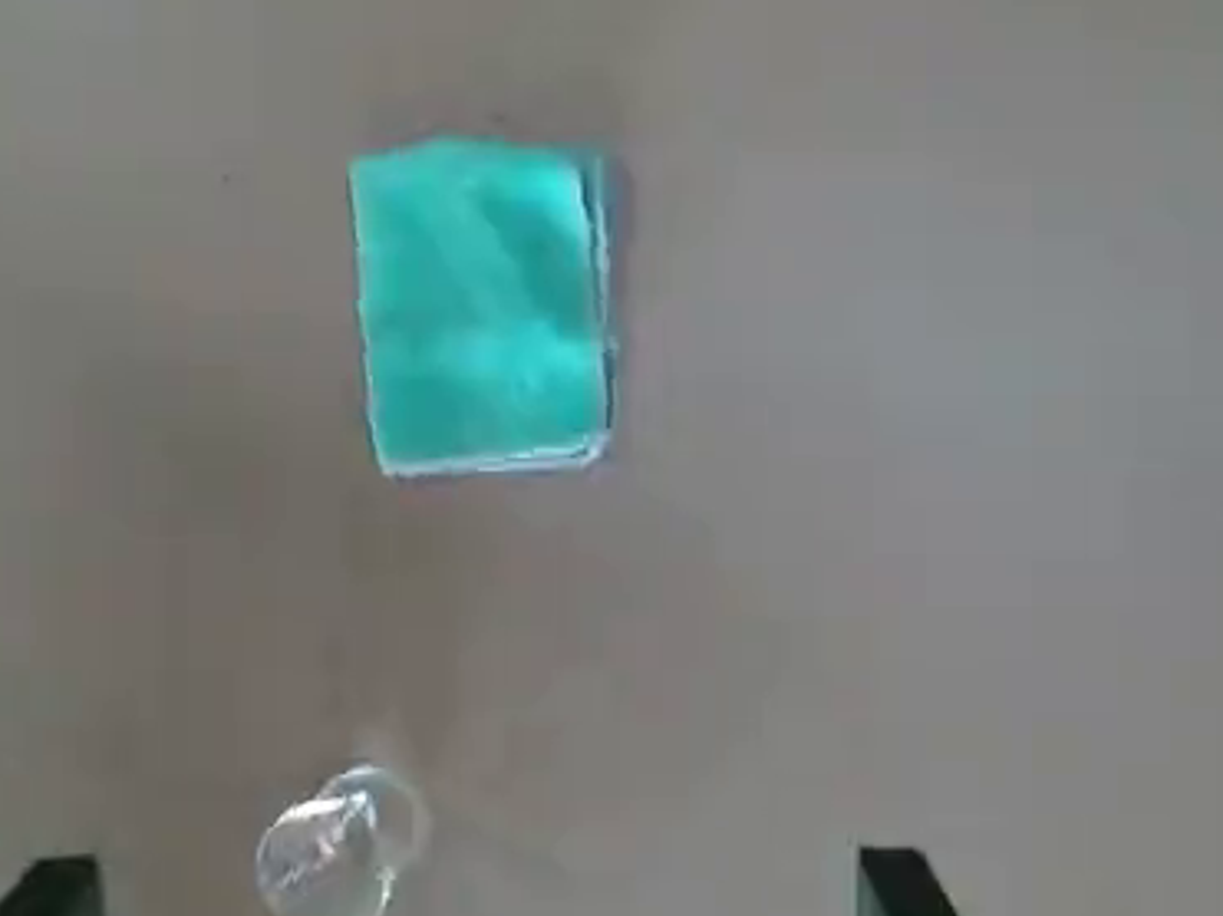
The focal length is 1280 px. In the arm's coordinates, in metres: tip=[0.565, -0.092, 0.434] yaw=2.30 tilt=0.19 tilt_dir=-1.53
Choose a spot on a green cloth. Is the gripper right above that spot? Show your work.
Green cloth: pixel (482, 308)
Going straight down, the gripper lands at: (683, 531)
Error right in the image ~ -0.089 m
Error up in the image ~ 0.102 m
Image right, in the arm's axes = (cos(yaw), sin(yaw)) = (cos(2.30), sin(2.30)) = (-0.666, 0.746)
Image up, in the arm's axes = (-sin(yaw), cos(yaw)) = (-0.746, -0.666)
Move = error right * image right + error up * image up = -0.089 * (-0.666, 0.746) + 0.102 * (-0.746, -0.666) = (-0.017, -0.134) m
New position = tip + move = (0.565, -0.092) + (-0.017, -0.134) = (0.548, -0.226) m
Distance to move = sqrt((-0.017)**2 + (-0.134)**2) = 0.135 m
Lined up (within 0.02 m)? 0.135 >= 0.02, so no
